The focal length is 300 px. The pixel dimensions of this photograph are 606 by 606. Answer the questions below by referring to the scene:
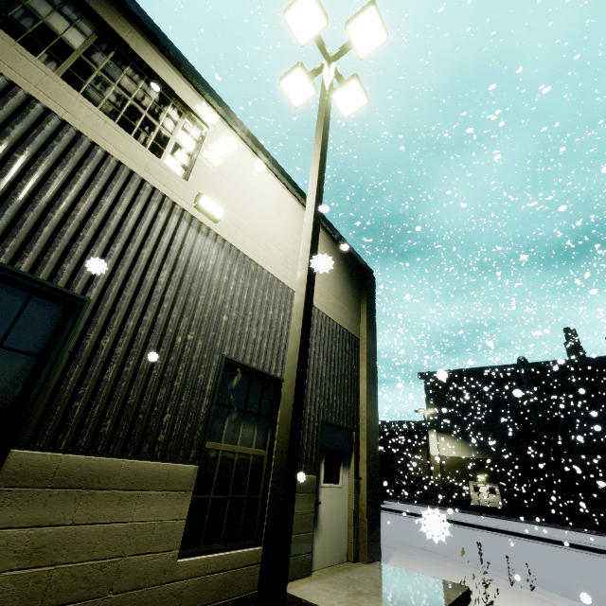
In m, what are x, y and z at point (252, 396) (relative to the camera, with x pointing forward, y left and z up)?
(5.23, 0.88, -1.61)

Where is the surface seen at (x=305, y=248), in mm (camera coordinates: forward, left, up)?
(4105, -32, 738)

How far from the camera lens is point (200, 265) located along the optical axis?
478cm

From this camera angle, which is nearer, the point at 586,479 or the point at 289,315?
the point at 289,315

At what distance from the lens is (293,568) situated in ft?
16.1

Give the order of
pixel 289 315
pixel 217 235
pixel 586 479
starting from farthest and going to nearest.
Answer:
pixel 586 479, pixel 289 315, pixel 217 235

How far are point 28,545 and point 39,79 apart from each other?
4860 mm

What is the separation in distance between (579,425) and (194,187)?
4421 cm

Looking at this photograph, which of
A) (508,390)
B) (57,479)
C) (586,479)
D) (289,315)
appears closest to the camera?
(57,479)

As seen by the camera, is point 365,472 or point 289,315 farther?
point 365,472

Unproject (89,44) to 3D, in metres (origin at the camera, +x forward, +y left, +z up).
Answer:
(4.28, 3.01, 3.64)

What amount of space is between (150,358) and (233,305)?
80.9 inches

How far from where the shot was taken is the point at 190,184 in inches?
197

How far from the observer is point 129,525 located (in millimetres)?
3264

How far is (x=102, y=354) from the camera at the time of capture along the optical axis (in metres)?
3.42

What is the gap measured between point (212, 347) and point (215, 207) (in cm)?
232

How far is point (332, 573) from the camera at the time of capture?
215 inches

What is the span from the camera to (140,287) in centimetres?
394

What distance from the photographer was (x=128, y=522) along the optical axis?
129 inches

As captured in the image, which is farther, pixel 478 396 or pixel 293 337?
pixel 478 396

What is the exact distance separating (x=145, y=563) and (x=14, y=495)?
1558 millimetres

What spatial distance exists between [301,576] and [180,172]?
7.00m

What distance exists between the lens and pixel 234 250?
5461 millimetres
